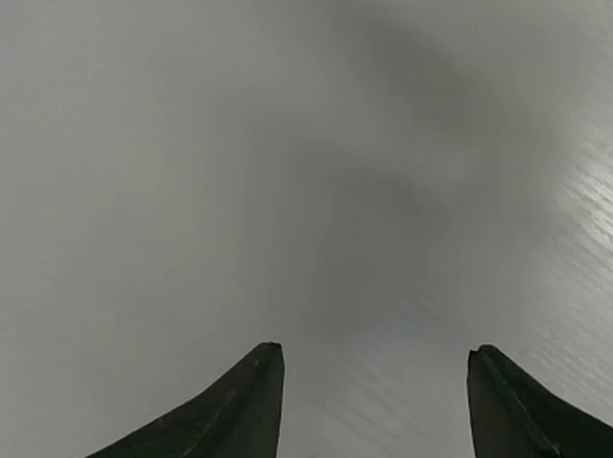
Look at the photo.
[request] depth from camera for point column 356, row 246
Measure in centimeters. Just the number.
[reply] 22.1
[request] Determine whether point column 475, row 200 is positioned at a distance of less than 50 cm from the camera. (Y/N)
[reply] Y
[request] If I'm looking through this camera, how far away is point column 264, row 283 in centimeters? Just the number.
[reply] 23.4
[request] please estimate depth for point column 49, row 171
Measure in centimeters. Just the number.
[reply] 25.3
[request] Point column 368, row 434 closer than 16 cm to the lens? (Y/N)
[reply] N
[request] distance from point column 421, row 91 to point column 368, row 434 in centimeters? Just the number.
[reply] 12.3
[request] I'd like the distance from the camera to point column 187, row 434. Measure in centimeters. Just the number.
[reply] 9.3
